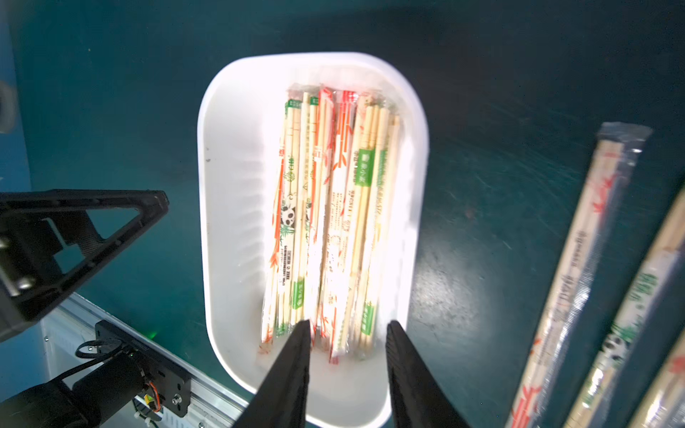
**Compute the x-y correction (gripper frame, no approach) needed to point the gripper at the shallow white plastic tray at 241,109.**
8.2 cm to the left and 6.6 cm up

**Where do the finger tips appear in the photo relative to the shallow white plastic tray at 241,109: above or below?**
below

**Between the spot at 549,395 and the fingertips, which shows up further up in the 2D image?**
the fingertips

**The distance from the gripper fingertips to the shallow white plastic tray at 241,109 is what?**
17.6 cm

